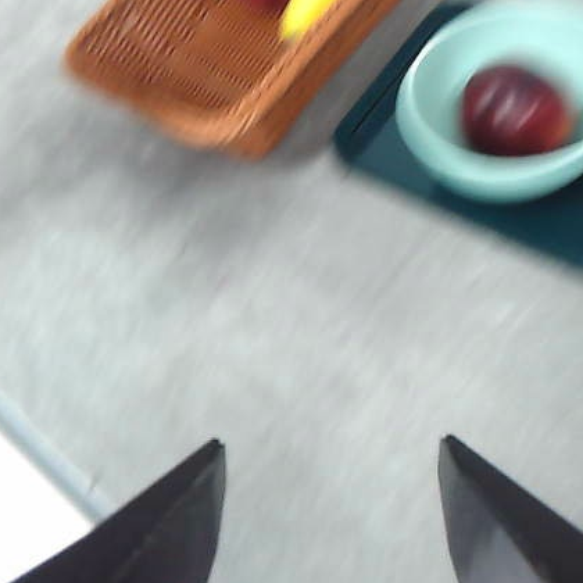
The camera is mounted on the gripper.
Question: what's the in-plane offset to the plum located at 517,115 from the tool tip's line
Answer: 3.8 inches right and 1.9 inches up

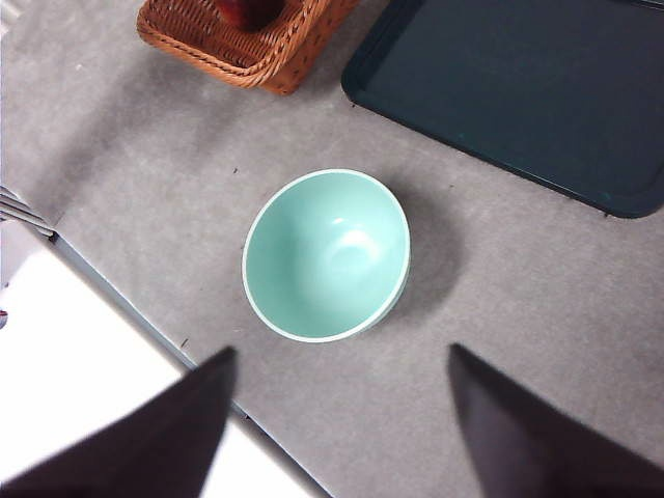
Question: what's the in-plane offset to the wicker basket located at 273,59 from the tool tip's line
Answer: 2.1 inches left and 3.0 inches up

